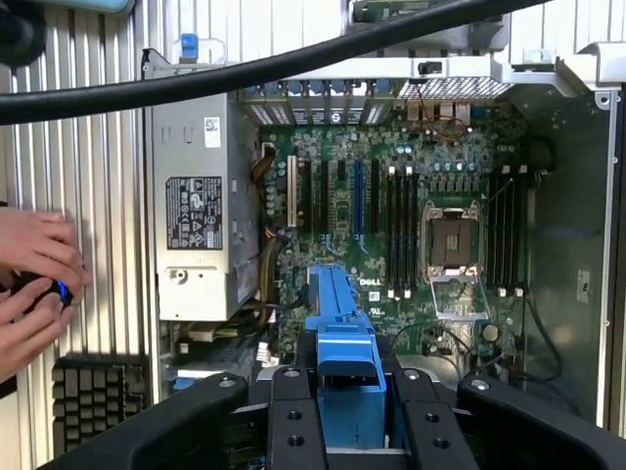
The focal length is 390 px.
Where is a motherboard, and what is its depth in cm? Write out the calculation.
Position in the image: (407, 203)
Edge pixels: (393, 113), (398, 352)
Size in the image = sqrt((398 - 393)**2 + (352 - 113)**2) = 239 px
Real size ~ 30.0 cm
Distance from the camera = focal length * real size / size in the image = 390 * 30.0 / 239 = 49.0 cm
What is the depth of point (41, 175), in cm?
51.4
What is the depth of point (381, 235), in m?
0.482
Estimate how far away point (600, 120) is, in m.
0.332
